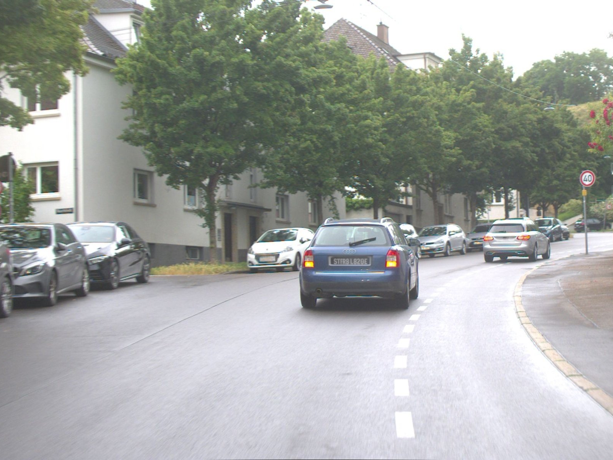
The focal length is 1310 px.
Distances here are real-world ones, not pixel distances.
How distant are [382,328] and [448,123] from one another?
4452cm

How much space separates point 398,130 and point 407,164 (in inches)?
149

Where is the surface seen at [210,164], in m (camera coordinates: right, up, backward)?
(-3.08, 2.10, -42.28)

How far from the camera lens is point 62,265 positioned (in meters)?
22.3

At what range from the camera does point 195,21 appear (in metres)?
41.9

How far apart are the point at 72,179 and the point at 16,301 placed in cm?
2431

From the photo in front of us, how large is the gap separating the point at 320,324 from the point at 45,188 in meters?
30.0

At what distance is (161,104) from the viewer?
41.8 metres

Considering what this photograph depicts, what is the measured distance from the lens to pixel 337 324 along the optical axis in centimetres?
1773

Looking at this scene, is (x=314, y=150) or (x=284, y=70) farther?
(x=314, y=150)

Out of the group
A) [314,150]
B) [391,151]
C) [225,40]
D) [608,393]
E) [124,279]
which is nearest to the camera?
[608,393]

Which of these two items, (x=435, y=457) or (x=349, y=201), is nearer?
(x=435, y=457)

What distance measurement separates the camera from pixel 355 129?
170ft

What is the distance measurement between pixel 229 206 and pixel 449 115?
82.0 feet

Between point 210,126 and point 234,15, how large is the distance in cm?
365

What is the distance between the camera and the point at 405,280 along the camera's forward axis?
19.8 metres

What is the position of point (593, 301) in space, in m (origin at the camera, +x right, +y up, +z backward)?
(4.67, -1.16, -21.35)

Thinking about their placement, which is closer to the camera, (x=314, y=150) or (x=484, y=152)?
(x=314, y=150)

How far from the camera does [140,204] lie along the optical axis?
46.3 metres

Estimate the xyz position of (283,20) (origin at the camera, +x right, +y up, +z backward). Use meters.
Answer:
(-0.74, 6.84, -43.12)

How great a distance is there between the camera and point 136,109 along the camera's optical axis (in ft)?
152

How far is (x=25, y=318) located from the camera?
19.3 m

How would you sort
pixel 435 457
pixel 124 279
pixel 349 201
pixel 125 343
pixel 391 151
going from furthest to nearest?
1. pixel 349 201
2. pixel 391 151
3. pixel 124 279
4. pixel 125 343
5. pixel 435 457
